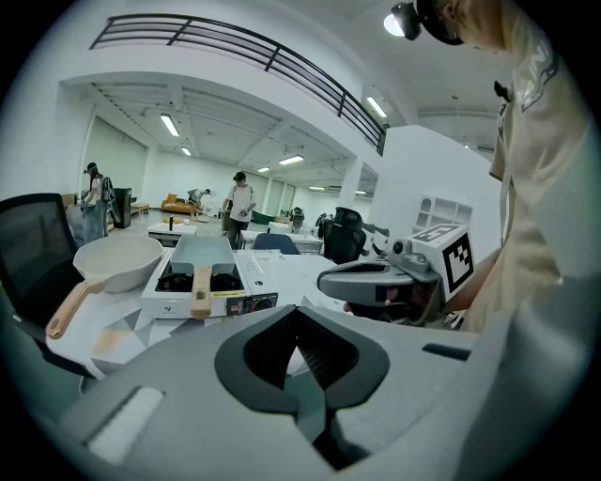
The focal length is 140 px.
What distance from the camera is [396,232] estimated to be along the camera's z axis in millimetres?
2539

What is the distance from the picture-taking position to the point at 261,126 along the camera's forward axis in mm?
2487

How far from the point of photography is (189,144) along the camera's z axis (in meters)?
3.35

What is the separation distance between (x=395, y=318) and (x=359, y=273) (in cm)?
7.2

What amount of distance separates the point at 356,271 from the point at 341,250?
117.5 cm

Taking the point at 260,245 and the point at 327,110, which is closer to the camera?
the point at 260,245

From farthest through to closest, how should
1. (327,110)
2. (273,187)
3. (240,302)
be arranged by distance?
(273,187)
(327,110)
(240,302)

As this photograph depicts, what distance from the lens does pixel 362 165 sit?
265.2cm

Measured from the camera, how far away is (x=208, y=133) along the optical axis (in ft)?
9.34

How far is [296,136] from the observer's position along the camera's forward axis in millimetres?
2739

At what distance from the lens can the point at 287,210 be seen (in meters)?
5.53

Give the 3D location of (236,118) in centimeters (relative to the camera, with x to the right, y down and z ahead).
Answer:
(-129.8, -244.8, 223.8)

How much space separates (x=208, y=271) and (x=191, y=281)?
0.10 meters

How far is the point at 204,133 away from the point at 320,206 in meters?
4.43

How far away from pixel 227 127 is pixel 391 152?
12.707 ft

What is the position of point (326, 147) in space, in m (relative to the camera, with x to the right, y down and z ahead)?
(0.617, -2.138, 2.944)

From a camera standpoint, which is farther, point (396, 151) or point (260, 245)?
point (396, 151)

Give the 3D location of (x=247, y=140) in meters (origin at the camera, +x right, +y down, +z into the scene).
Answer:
(-1.389, -2.609, 3.201)

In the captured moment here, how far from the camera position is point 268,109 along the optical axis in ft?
5.28

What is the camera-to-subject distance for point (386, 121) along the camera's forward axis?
2829 millimetres

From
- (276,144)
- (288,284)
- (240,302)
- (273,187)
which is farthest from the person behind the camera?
(273,187)

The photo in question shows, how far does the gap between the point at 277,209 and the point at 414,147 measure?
15.692 feet

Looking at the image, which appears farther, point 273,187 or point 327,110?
point 273,187
